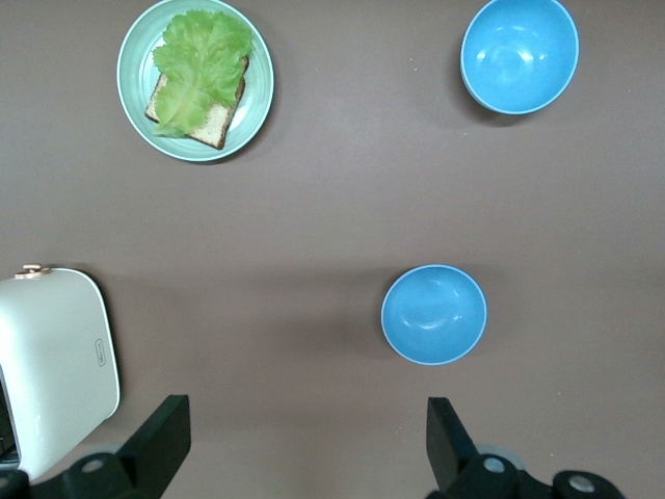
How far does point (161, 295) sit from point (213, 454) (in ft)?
0.845

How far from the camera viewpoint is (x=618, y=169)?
20.67 inches

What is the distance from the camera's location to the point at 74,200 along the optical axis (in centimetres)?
55.4

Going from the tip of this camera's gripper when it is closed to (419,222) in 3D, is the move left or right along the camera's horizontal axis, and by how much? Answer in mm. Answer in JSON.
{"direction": "right", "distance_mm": 123}

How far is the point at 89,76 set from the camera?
0.527m

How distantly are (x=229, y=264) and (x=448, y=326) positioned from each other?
1.034 feet

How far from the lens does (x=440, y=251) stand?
0.550 meters

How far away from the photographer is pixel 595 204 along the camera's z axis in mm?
533

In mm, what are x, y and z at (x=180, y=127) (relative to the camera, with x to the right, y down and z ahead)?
(-197, -161, 508)

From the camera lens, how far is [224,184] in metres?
0.544

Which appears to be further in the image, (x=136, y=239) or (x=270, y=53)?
(x=136, y=239)

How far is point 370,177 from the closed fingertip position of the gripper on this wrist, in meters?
0.411

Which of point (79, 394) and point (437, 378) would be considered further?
point (437, 378)

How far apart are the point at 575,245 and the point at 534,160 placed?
130 mm

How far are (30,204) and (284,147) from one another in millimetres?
365

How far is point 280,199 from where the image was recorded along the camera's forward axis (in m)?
0.545

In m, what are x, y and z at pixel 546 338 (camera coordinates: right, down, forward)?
(0.297, 0.119, 0.565)

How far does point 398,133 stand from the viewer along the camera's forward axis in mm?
527

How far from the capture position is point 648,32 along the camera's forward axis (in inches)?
19.61

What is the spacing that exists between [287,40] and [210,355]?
0.444m

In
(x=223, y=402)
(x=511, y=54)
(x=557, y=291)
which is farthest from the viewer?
(x=223, y=402)

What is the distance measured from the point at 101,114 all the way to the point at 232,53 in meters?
0.202

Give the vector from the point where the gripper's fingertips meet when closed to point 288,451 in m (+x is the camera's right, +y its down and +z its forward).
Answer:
(-0.061, 0.236, 0.441)

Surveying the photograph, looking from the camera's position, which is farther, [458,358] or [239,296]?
[239,296]

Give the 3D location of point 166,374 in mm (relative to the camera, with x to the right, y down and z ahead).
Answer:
(-250, 178, 592)

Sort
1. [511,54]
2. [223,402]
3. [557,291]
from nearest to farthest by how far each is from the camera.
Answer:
[511,54] → [557,291] → [223,402]

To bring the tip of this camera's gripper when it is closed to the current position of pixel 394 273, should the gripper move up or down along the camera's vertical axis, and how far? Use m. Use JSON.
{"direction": "up", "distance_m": 0.035}
